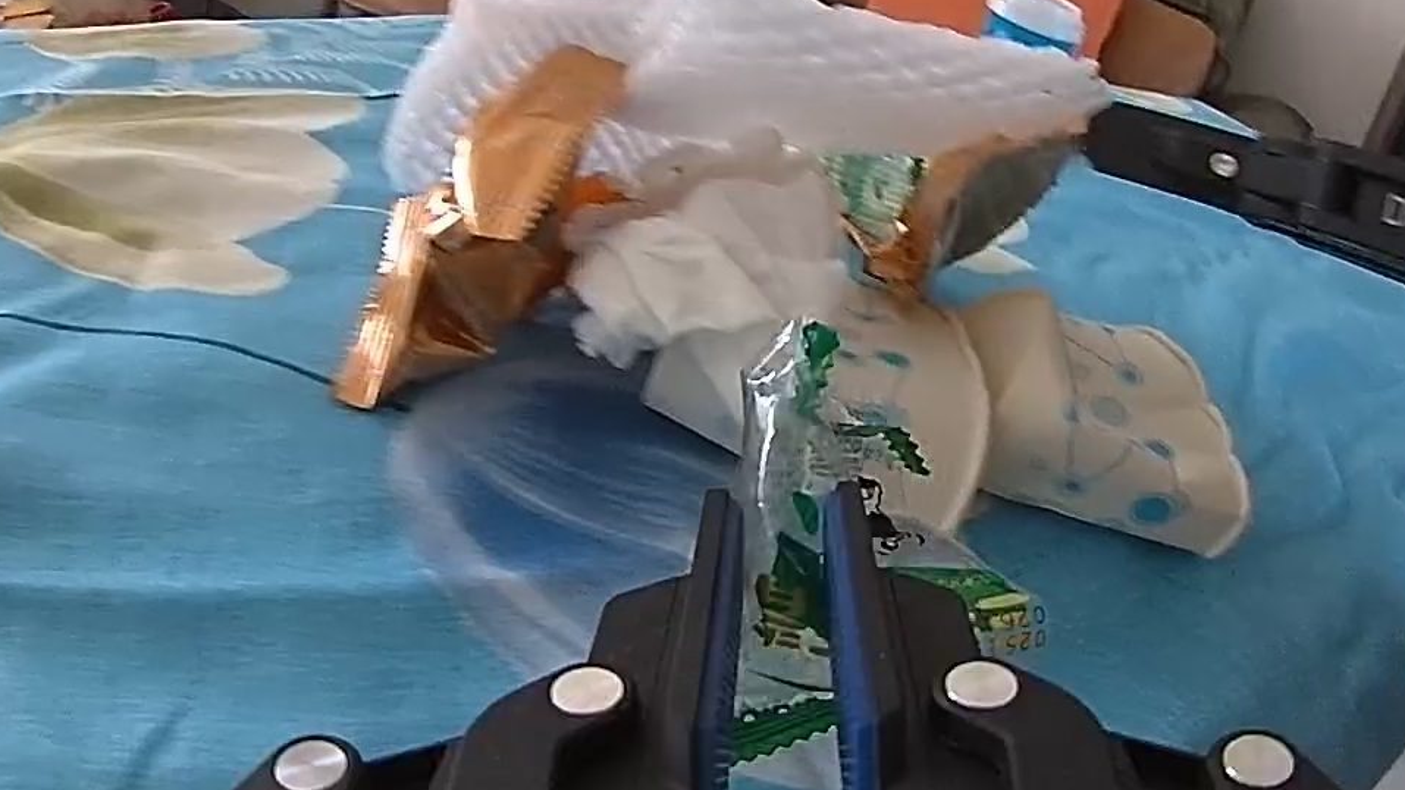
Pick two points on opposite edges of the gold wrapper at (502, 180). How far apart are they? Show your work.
Actual size ≈ 8.5 cm
Edge pixels: (422, 379), (554, 52)
Size in pixels = √((554 − 422)² + (379 − 52)²) = 353 px
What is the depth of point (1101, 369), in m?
0.245
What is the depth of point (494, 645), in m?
0.155
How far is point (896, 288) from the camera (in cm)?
24.6
